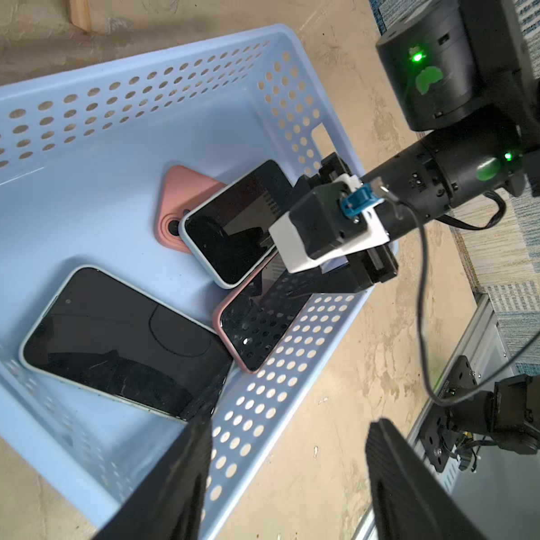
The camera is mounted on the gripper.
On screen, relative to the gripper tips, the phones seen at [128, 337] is higher.
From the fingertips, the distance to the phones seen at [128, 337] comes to 18.2 cm.
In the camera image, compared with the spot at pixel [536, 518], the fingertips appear higher.
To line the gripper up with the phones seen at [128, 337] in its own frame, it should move 12.4 cm left and 6.2 cm down.
